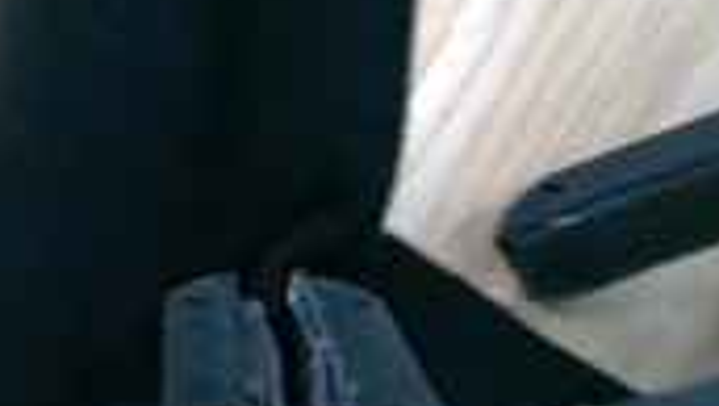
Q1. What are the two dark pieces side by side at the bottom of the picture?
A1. They appear to be the jaws of the gripper, with frayed inner edges.

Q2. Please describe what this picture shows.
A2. The picture shows dark fabric lying on a pale surface with a wood-grain pattern, with dark gripper jaws with worn edges at the bottom and another dark, blunt-ended object at the right.

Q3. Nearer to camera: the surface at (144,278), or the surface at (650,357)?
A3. The surface at (144,278)

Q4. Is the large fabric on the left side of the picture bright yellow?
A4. No, the large fabric on the left is black or very dark.

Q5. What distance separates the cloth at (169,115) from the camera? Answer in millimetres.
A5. Approximately 104 millimeters

